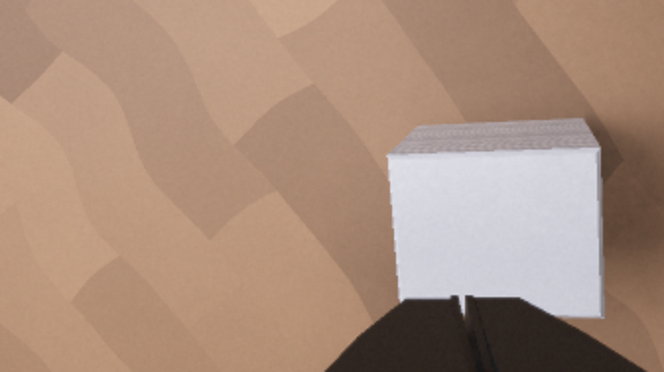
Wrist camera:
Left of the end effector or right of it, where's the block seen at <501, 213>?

right

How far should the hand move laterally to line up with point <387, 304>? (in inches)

left 0.4 inches

